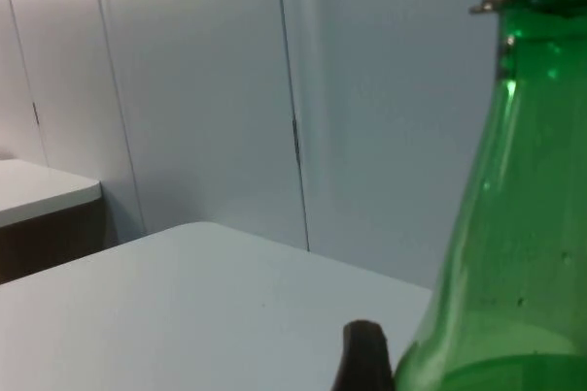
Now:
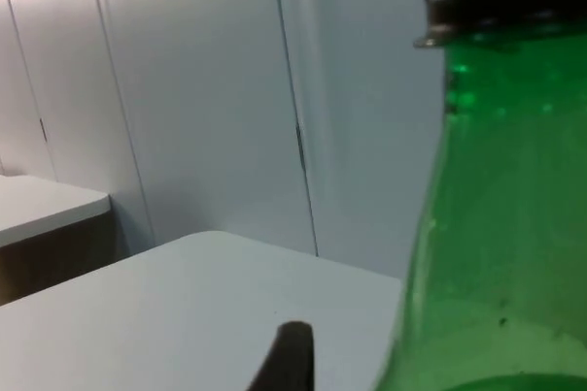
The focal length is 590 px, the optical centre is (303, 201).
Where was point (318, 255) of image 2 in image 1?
[309, 250]
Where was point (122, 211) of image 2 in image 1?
[113, 199]
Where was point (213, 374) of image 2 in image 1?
[203, 362]
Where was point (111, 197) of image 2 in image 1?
[102, 184]
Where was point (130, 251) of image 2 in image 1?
[120, 238]
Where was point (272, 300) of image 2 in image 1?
[263, 292]
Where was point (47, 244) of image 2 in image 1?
[36, 229]
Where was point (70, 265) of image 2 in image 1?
[58, 251]
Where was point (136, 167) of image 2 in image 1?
[129, 155]
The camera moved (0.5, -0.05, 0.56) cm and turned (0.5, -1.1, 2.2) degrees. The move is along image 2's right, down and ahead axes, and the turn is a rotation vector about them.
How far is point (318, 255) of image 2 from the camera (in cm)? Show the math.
In image 1: (309, 250)
Lens distortion: small
Without the rotation = (309, 250) rotated by (-0.5, 1.1, -2.2) degrees = (322, 255)
Disparity in x = 322 − 318 = 4 px, too small to triangulate
Depth ≈ 61.6 cm
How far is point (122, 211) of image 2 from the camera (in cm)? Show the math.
In image 1: (113, 199)
Lens distortion: small
Without the rotation = (113, 199) rotated by (-0.5, 1.1, -2.2) degrees = (126, 211)
Disparity in x = 126 − 122 = 4 px, too small to triangulate
Depth ≈ 96.6 cm
